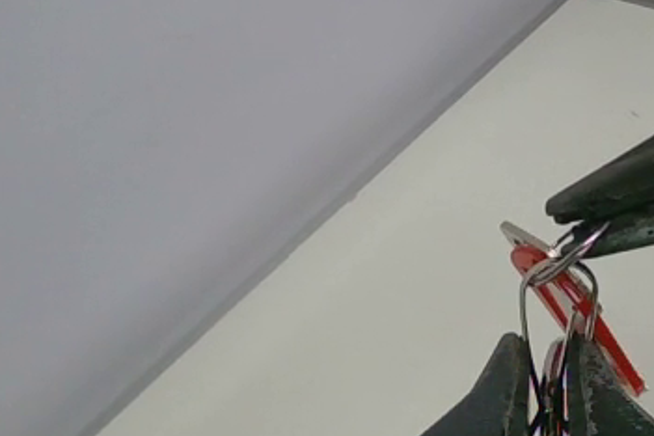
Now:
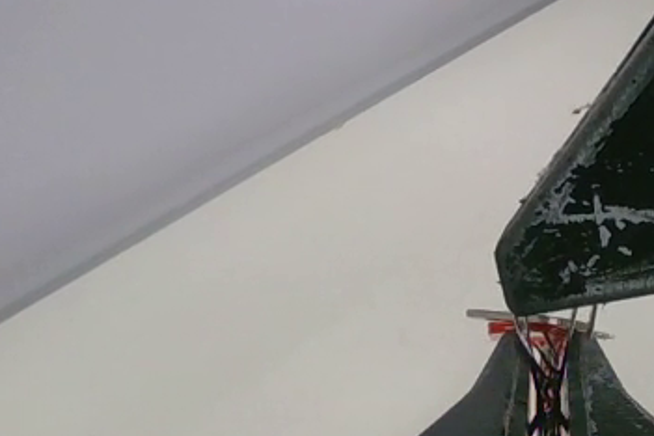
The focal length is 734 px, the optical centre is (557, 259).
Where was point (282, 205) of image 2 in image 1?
[315, 284]
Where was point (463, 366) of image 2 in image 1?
hidden
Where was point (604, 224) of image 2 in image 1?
moved
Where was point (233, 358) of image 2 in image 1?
out of view
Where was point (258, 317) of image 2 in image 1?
[314, 394]
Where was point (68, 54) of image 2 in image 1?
[101, 192]
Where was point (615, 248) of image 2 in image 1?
moved
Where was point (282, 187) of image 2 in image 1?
[311, 266]
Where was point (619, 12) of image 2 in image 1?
[591, 34]
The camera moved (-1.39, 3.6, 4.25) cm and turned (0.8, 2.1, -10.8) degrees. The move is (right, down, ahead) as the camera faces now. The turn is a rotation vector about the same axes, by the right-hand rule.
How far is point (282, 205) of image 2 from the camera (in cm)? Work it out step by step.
In image 1: (315, 284)
Lens distortion: small
With the camera's turn undone = (315, 284) rotated by (-0.8, -2.1, 10.8) degrees = (284, 246)
Disparity in y = 246 − 205 = 41 px
Pixels from centre = 246 − 259 = -13 px
Depth = (focal length × move down − pixels from centre × move ahead) ÷ disparity = (734 × 3.6 − (-13) × 4.25) ÷ 41 = (2642.4 − (-55.25)) ÷ 41 = 2697.65 ÷ 41 = 65.8 cm
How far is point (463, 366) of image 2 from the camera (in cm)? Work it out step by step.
In image 1: hidden, so can't triangulate
Estimated depth ≈ 53.5 cm
